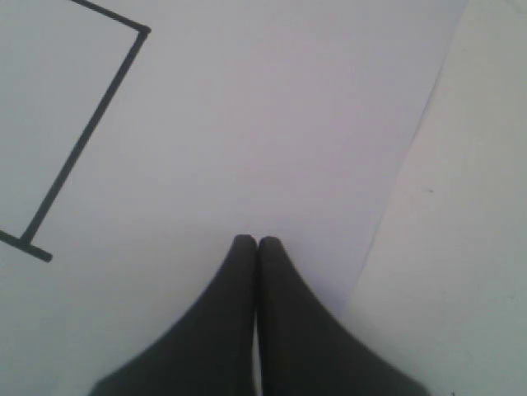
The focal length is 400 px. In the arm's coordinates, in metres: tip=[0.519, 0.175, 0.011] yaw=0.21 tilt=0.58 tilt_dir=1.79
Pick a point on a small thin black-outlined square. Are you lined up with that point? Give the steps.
Small thin black-outlined square: pixel (49, 108)
Where the gripper would land: (260, 287)
Error right in the picture ≈ -0.073 m
Error up in the picture ≈ 0.059 m
Picture right, in the arm's axes = (cos(yaw), sin(yaw)) = (cos(0.21), sin(0.21)) = (0.978, 0.208)
Picture up, in the arm's axes = (-sin(yaw), cos(yaw)) = (-0.208, 0.978)
Move = error right * picture right + error up * picture up = -0.073 * (0.978, 0.208) + 0.059 * (-0.208, 0.978) = (-0.084, 0.043) m
Target = tip + move = (0.519, 0.175) + (-0.084, 0.043) = (0.435, 0.218) m
Length of the move = sqrt((-0.084)^2 + 0.043^2) = 0.094 m
Lined up (within 0.02 m)? 0.094 >= 0.02, so no
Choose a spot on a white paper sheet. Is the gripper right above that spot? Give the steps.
White paper sheet: pixel (272, 124)
Where the gripper would land: (260, 287)
Error right in the picture ≈ 0.004 m
Error up in the picture ≈ 0.055 m
Picture right, in the arm's axes = (cos(yaw), sin(yaw)) = (cos(0.21), sin(0.21)) = (0.978, 0.208)
Picture up, in the arm's axes = (-sin(yaw), cos(yaw)) = (-0.208, 0.978)
Move = error right * picture right + error up * picture up = 0.004 * (0.978, 0.208) + 0.055 * (-0.208, 0.978) = (-0.008, 0.055) m
Target = tip + move = (0.519, 0.175) + (-0.008, 0.055) = (0.511, 0.230) m
Length of the move = sqrt((-0.008)^2 + 0.055^2) = 0.056 m
Lined up (within 0.02 m)? 0.056 >= 0.02, so no
